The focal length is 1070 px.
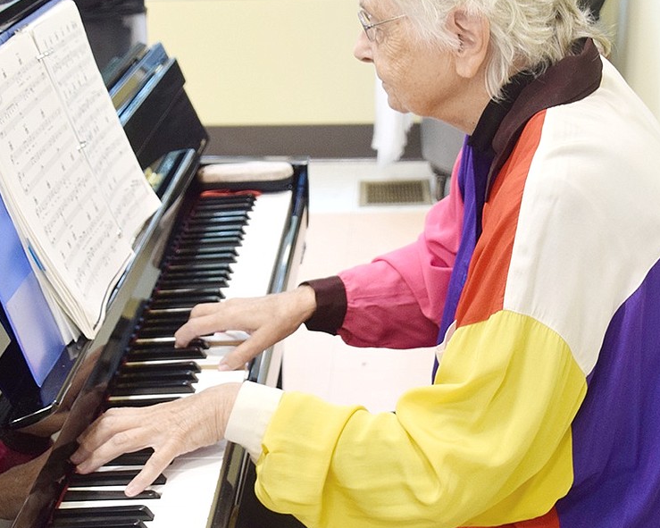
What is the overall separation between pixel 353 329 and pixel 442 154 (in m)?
2.50

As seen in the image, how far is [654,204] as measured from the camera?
1203 mm

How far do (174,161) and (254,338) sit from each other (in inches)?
22.5

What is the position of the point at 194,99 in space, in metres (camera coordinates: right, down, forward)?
(-0.61, -0.73, 4.77)

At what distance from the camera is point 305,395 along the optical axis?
1.27 m

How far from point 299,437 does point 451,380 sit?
182mm

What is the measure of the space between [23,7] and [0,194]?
0.39m

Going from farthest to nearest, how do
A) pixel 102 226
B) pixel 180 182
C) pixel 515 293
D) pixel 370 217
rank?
pixel 370 217, pixel 180 182, pixel 102 226, pixel 515 293

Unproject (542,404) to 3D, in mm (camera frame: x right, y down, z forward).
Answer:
(224, 148, 1142)

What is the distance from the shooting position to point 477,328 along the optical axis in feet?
3.80

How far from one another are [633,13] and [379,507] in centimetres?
331

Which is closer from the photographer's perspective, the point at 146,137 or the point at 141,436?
the point at 141,436

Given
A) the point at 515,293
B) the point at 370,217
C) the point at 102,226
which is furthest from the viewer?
the point at 370,217

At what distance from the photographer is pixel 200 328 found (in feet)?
5.32

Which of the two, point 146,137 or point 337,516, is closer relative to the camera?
point 337,516

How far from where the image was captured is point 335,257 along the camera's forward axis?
382cm

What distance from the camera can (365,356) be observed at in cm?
319

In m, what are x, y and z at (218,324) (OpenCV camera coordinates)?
(-0.17, 0.09, 1.64)

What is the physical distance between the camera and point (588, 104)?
4.10 ft

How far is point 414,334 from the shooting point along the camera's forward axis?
71.4 inches

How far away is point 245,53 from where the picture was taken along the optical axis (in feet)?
15.3

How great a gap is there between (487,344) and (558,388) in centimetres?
9

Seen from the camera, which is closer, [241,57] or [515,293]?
[515,293]
